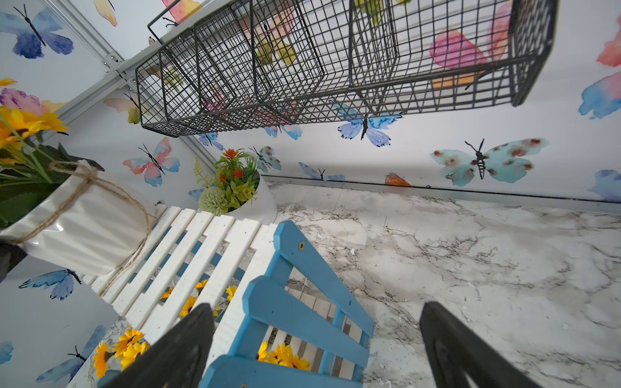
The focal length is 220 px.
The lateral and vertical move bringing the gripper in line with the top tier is 0.07 m left and 0.11 m up.
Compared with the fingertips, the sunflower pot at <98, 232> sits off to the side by 0.20 m left.
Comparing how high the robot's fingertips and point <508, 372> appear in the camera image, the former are higher.
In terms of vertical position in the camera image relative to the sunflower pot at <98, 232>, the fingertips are further down.
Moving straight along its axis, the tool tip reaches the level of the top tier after 0.39 m.
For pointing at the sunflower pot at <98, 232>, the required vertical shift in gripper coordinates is down.
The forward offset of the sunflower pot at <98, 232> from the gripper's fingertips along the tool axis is 0.10 m.
